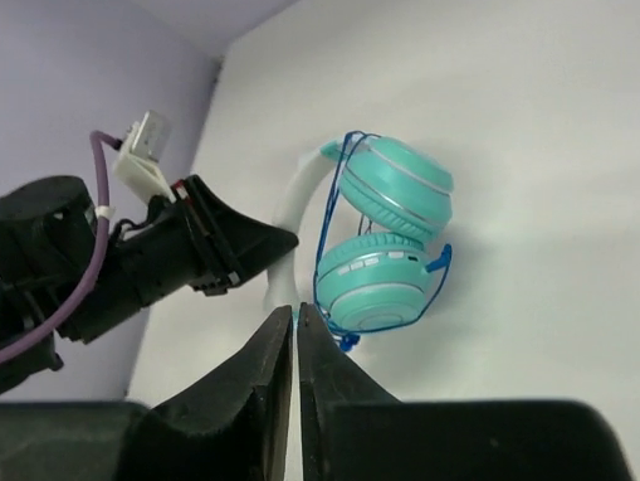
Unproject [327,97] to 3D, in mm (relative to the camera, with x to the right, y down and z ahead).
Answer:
(10, -188, 660)

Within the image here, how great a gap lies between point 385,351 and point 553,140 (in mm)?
228

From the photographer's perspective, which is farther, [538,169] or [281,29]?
[281,29]

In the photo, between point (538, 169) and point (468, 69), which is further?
point (468, 69)

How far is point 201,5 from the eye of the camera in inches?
34.67

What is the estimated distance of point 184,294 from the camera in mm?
733

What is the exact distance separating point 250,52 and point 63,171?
0.373 metres

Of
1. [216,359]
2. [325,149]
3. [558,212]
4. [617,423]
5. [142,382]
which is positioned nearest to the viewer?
[617,423]

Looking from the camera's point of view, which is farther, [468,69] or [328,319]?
[468,69]

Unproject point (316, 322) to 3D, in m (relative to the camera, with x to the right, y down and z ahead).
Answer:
(-0.001, 0.021, 0.126)

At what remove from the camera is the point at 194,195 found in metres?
0.400

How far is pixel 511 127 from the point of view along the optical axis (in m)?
0.441

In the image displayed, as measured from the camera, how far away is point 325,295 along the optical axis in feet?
1.163

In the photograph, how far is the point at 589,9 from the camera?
1.411ft

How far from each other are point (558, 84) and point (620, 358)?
23.3cm

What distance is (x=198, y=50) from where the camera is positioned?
99.4cm

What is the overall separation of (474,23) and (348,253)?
1.066 ft

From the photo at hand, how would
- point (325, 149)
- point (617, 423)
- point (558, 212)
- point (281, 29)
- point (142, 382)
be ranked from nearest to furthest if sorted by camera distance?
point (617, 423) < point (558, 212) < point (325, 149) < point (142, 382) < point (281, 29)

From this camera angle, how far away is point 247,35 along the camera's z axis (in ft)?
2.984

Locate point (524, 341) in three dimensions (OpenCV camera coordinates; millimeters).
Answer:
(151, 75, 365)

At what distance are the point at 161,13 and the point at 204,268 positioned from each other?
0.709 metres

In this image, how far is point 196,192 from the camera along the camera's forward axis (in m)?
0.401

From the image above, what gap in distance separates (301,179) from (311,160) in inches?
0.78
